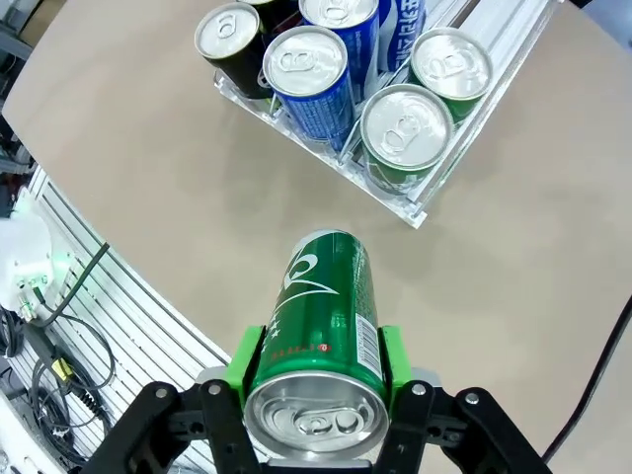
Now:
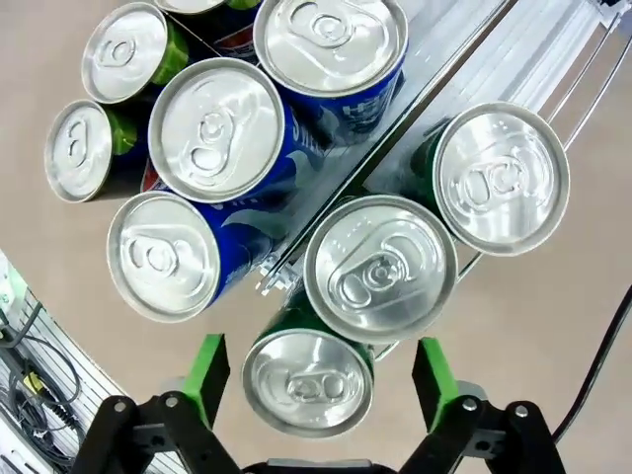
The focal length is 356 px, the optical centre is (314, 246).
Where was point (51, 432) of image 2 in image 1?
[73, 430]
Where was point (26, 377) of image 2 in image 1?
[55, 361]
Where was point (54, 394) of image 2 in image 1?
[84, 380]
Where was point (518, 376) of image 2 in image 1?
[551, 258]
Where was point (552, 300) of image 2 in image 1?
[561, 188]
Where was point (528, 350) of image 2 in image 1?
[553, 231]
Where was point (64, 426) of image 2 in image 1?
[89, 420]
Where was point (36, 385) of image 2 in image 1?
[66, 370]
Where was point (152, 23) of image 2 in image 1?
out of view
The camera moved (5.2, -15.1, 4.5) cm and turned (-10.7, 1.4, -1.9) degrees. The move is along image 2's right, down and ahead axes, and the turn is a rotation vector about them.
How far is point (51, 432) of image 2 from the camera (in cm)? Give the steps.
Same point in image 1: (73, 430)
Lens distortion: too large to triangulate
Estimated depth ≈ 55.9 cm
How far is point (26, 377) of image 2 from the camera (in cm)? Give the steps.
Same point in image 1: (55, 361)
Lens distortion: too large to triangulate
Estimated depth ≈ 48.4 cm
